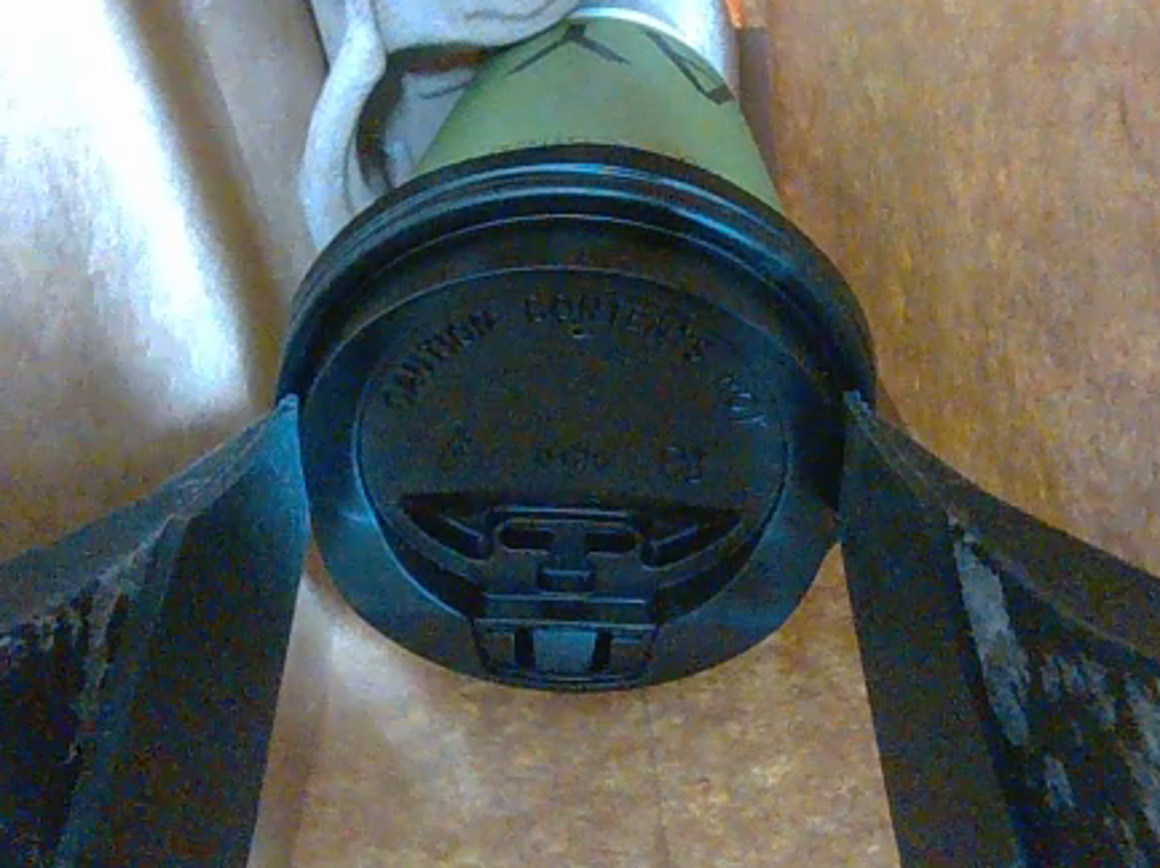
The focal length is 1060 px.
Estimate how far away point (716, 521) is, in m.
0.133
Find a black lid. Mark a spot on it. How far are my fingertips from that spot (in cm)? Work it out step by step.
Where the fingertips would meet: pixel (575, 437), depth ≈ 14.9 cm
Black lid: pixel (571, 365), depth ≈ 12.3 cm
Ahead = object depth - fingertip depth = 12.3 - 14.9 = -2.6 cm
Right of the fingertips ≈ 0.1 cm
Down from the fingertips ≈ -1.2 cm
Distance = √(ahead² + right² + down²) = √((-2.6)² + 0.1² + (-1.2)²) = 2.9 cm
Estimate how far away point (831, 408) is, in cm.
12.7
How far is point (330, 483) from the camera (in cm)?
12.6
